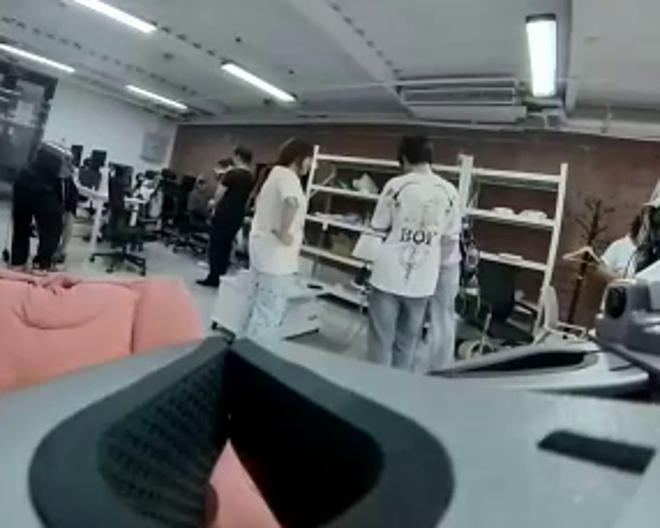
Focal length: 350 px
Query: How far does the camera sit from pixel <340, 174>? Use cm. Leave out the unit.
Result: 487.3
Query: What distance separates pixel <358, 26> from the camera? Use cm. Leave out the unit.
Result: 287.2
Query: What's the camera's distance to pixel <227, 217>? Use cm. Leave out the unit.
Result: 352.5
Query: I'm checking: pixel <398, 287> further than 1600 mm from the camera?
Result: Yes.
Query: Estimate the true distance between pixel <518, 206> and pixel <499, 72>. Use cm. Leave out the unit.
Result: 145.0
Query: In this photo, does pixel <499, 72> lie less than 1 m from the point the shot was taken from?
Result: No.
